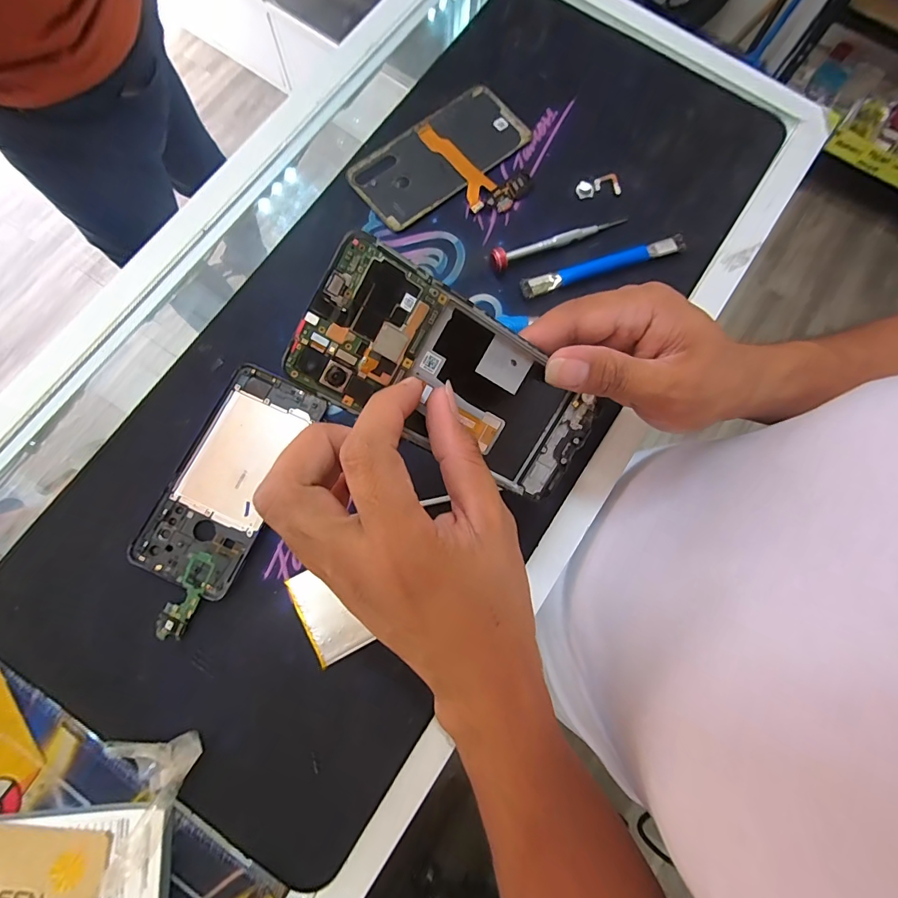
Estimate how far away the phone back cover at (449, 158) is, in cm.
36.7
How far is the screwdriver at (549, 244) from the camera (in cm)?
34.5
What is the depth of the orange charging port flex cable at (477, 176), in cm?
36.1
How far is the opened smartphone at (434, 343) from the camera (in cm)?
21.1
